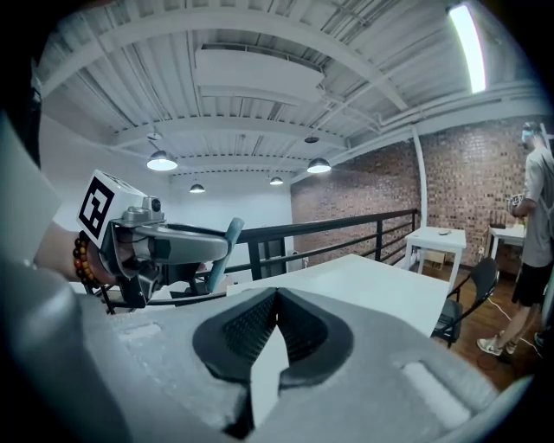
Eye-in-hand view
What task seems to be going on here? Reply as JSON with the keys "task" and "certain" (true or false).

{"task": "using hand-held grippers at a white table, with a thin pale item between the jaws of one", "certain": false}

Quick check: how far is the spot at pixel x=232, y=234 from the surface at x=373, y=157 in m? Return JSON.

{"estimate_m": 3.36}

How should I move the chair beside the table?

Lift it by its backrest and seat.

Relative to the camera, is the surface at x=214, y=142 nearer than the spot at pixel x=232, y=234? Return JSON.

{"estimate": false}

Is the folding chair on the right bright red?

No, it's black.

